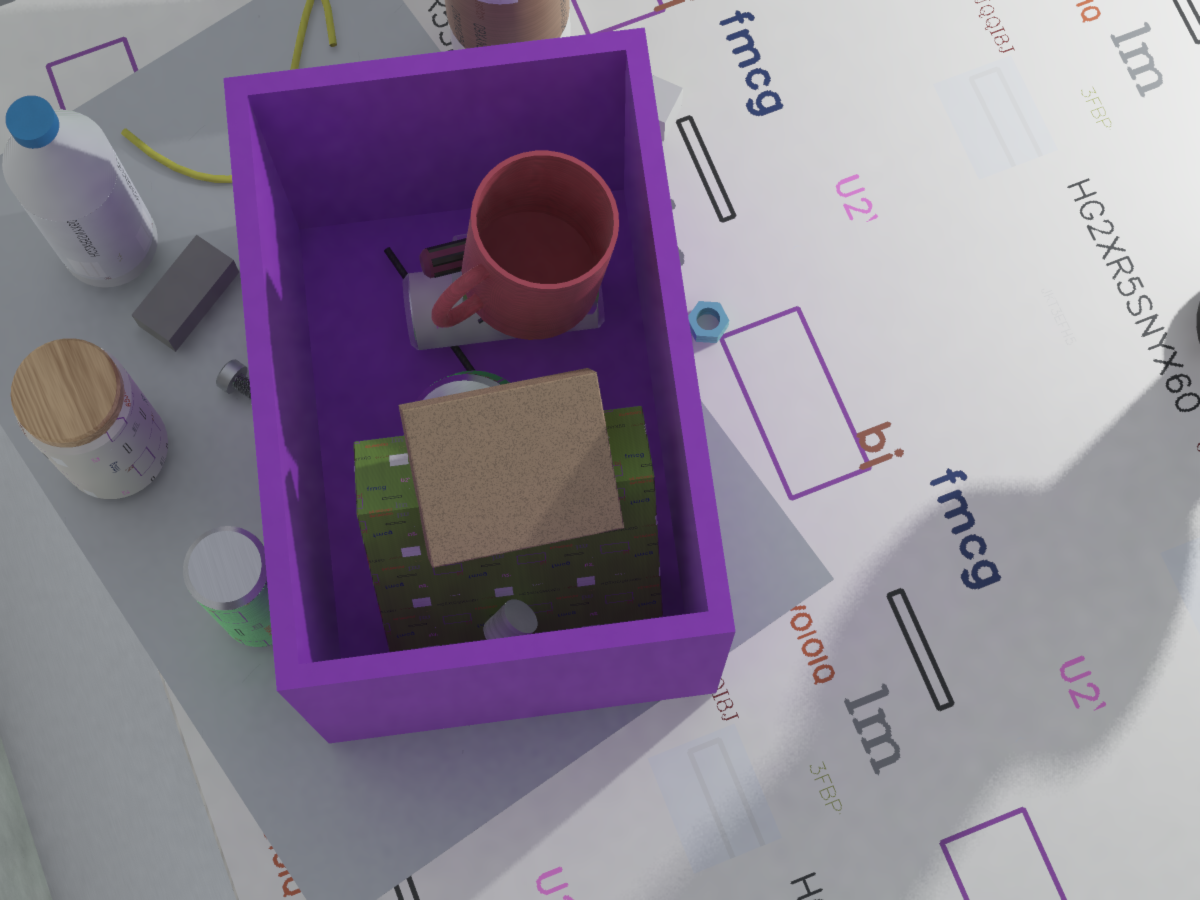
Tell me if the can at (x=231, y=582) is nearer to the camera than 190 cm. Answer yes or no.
Yes.

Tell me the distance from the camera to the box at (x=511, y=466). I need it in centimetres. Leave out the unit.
120

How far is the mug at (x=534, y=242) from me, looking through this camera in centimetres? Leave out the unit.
129

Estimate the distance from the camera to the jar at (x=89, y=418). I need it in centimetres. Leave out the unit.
128

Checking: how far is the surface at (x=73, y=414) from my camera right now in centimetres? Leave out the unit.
128

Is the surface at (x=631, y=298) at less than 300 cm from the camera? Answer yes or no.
Yes.

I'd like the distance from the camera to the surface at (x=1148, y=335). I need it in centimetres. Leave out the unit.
143

